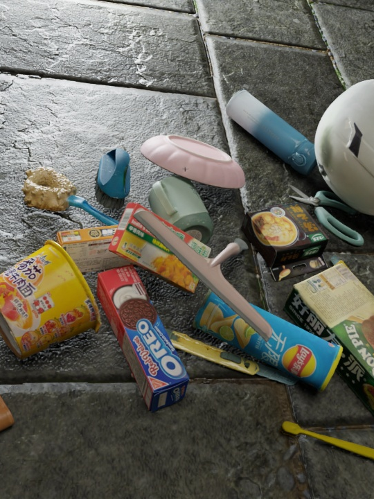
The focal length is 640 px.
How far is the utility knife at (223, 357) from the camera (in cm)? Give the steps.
Edge pixels: (169, 337), (293, 384)
Physical size across the view ≈ 19.4 cm
Apparent size = sqrt((293 - 169)^2 + (384 - 337)^2) = 133 px
Distance = focal length * physical size / apparent size = 640 * 19.4 / 133 = 93.4 cm
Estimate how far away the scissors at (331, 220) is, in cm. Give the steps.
Edge pixels: (289, 185), (364, 242)
Physical size across the view ≈ 17.2 cm
Apparent size = sqrt((364 - 289)^2 + (242 - 185)^2) = 94 px
Distance = focal length * physical size / apparent size = 640 * 17.2 / 94 = 117.1 cm
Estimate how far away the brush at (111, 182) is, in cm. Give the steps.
Edge pixels: (114, 148), (114, 208)
Physical size across the view ≈ 9.9 cm
Apparent size = 208 - 148 = 60 px
Distance = focal length * physical size / apparent size = 640 * 9.9 / 60 = 105.6 cm
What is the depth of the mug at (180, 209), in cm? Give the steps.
Edge pixels: (151, 187), (213, 226)
Physical size across the view ≈ 11.8 cm
Apparent size = sqrt((213 - 151)^2 + (226 - 187)^2) = 73 px
Distance = focal length * physical size / apparent size = 640 * 11.8 / 73 = 103.5 cm
